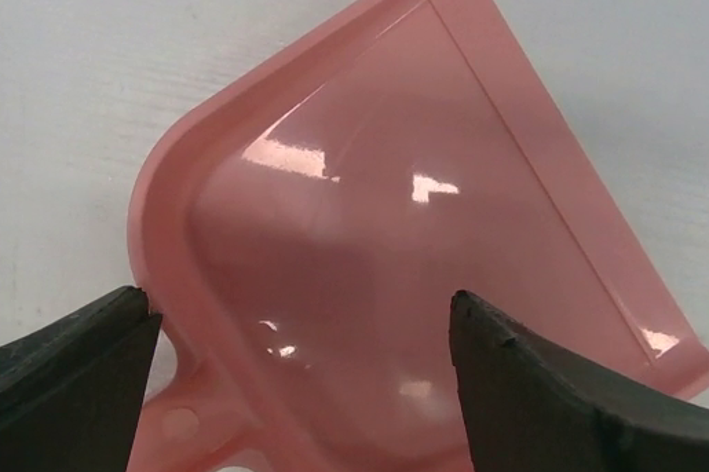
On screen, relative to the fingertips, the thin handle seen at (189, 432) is lower.
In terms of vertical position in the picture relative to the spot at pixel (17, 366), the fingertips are further up.
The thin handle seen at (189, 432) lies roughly 5.0 centimeters from the fingertips.
